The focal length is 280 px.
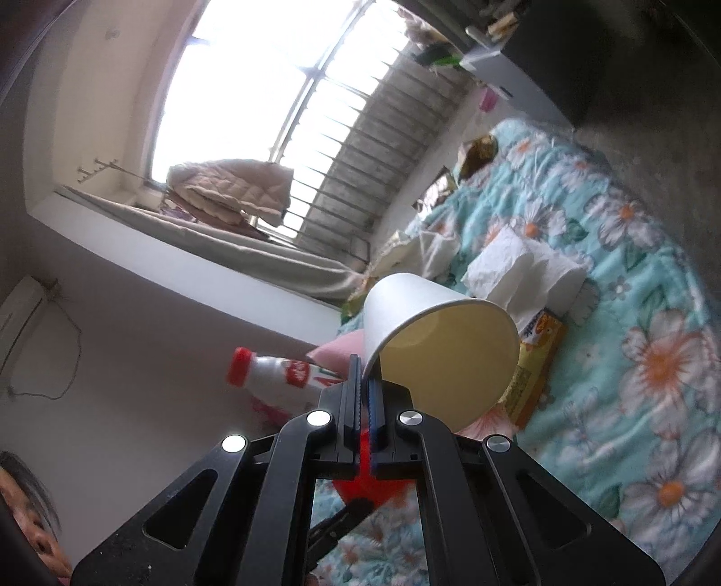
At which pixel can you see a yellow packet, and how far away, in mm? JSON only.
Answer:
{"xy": [536, 361], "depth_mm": 160}

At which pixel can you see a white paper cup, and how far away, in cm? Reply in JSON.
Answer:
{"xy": [433, 343], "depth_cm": 17.0}

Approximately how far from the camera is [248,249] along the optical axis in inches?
55.65

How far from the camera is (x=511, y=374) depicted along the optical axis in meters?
0.135

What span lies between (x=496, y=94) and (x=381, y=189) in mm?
1287

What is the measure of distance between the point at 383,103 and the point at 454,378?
7.353 ft

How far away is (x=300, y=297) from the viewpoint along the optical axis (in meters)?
1.485

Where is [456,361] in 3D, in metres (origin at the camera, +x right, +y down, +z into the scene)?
(0.053, 0.039, 0.158)

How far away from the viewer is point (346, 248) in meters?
2.669

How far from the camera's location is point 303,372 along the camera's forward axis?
0.911ft

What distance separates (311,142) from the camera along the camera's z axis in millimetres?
1971

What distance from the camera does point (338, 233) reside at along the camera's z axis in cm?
255.0

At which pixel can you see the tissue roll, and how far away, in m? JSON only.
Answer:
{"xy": [532, 275], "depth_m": 0.174}

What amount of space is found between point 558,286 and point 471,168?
240 mm

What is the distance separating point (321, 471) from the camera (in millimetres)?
65

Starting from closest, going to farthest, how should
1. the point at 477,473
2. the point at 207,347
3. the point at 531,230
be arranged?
the point at 477,473 < the point at 531,230 < the point at 207,347

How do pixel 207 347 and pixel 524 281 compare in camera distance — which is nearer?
pixel 524 281

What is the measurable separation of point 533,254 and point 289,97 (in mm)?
2301

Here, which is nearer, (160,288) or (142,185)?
(160,288)

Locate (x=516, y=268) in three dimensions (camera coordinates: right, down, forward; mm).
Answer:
(104, -19, 176)
